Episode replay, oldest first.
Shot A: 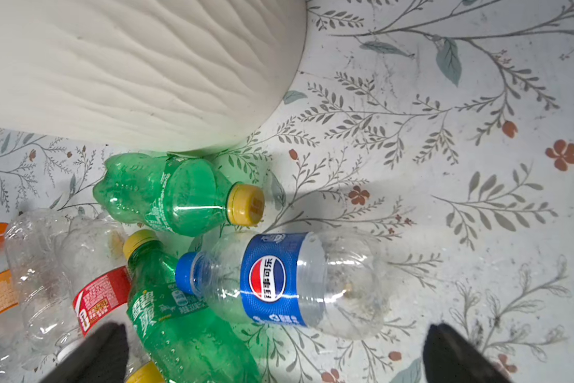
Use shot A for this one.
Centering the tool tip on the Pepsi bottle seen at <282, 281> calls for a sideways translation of 6 millimetres right.
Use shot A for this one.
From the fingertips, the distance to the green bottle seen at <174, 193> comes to 194 millimetres.
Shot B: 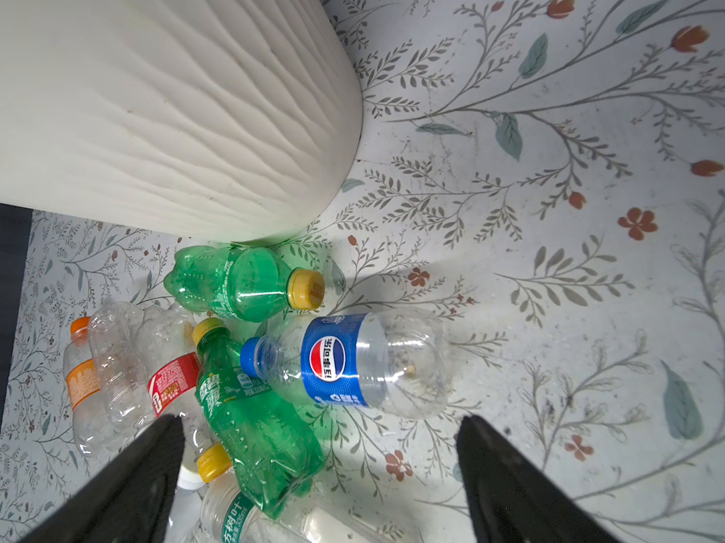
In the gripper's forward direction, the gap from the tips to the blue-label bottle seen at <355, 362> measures 83 millimetres.
